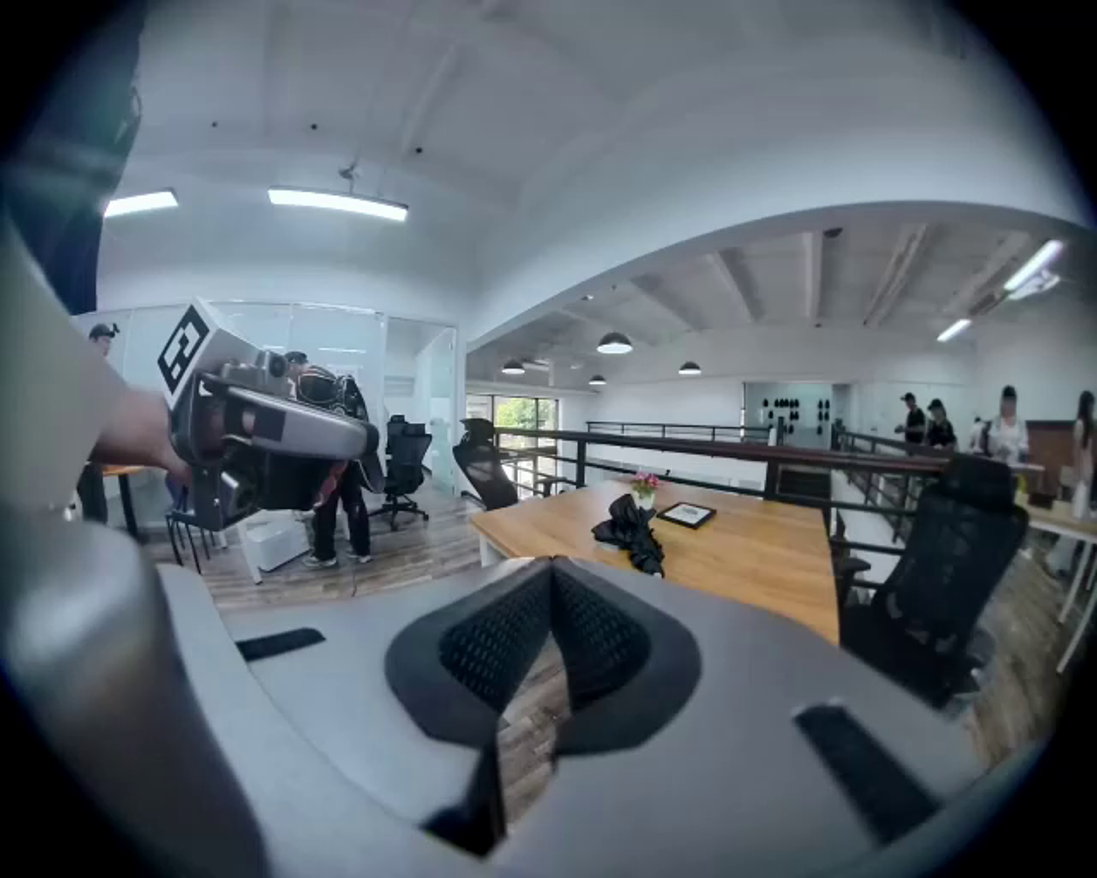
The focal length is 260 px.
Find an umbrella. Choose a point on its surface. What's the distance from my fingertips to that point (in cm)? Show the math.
Where the fingertips would meet: at (537, 554), depth ≈ 10.7 cm
Umbrella: at (633, 534), depth ≈ 63.0 cm
Ahead = object depth − fingertip depth = 63.0 − 10.7 = 52.3 cm
Right of the fingertips ≈ 21.2 cm
Down from the fingertips ≈ 20.9 cm
Total distance = √(ahead² + right² + down²) = √(52.3² + 21.2² + 20.9²) = 60.2 cm
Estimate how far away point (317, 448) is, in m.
0.112
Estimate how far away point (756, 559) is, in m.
0.532
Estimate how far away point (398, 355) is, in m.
3.199
